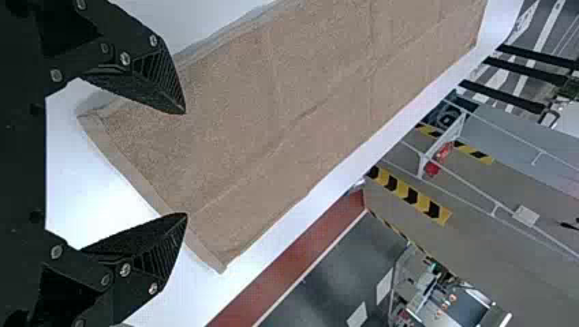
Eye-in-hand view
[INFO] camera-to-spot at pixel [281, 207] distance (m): 0.5
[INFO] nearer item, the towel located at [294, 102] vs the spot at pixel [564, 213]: towel located at [294, 102]
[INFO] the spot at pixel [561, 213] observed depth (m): 2.0
